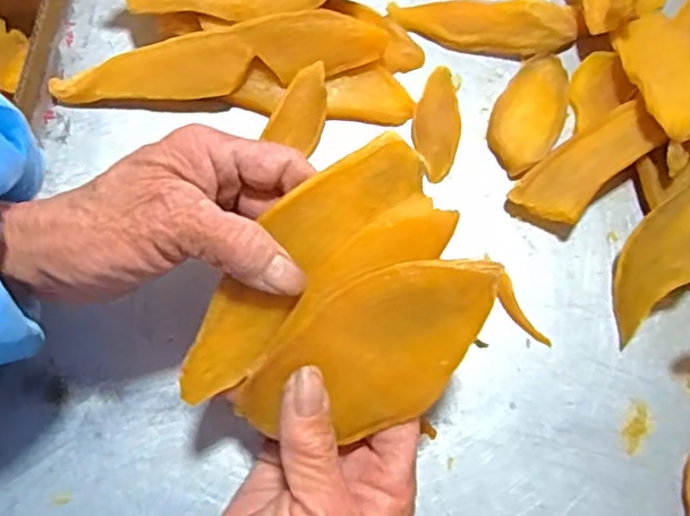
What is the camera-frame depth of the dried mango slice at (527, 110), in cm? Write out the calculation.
Opposite edges: (564, 68), (497, 160)
Actual span across the view ~ 6.8 cm
Span in the image = sqrt((564 - 497)**2 + (160 - 68)**2) = 114 px
Focal length ~ 670 px
Depth = focal length * actual span / span in the image = 670 * 6.8 / 114 = 40.0 cm
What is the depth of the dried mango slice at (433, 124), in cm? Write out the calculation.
Opposite edges: (436, 68), (436, 183)
Actual span across the view ~ 6.8 cm
Span in the image = 183 - 68 = 115 px
Depth = focal length * actual span / span in the image = 670 * 6.8 / 115 = 39.6 cm
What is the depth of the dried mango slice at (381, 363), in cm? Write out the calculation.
Opposite edges: (273, 436), (462, 260)
Actual span across the view ~ 10.7 cm
Span in the image = sqrt((462 - 273)**2 + (436 - 260)**2) = 258 px
Depth = focal length * actual span / span in the image = 670 * 10.7 / 258 = 27.8 cm
